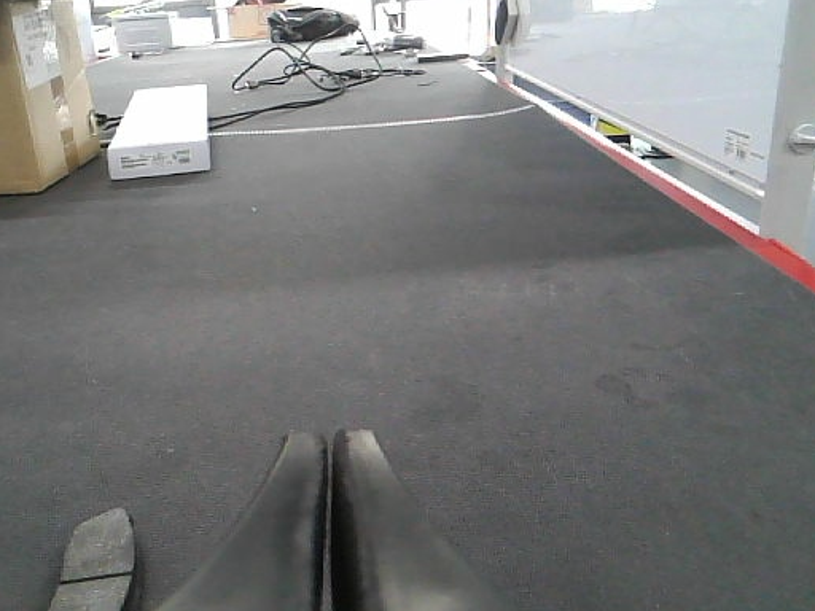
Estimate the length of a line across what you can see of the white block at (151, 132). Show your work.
True span ≈ 13.8 cm
Edge pixels: (115, 135), (207, 128)
Span in pixels = √((207 - 115)² + (135 - 128)²) = 92 px
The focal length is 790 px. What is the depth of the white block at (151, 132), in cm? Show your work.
Depth = focal length × true span / span in pixels = 790 × 13.8 / 92 = 118.5 cm
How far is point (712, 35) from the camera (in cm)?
83.6
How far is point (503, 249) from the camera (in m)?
0.748
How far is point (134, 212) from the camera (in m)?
0.963
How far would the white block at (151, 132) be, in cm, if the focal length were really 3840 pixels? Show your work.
Depth = focal length × true span / span in pixels = 3840 × 13.8 / 92 = 576.0 cm
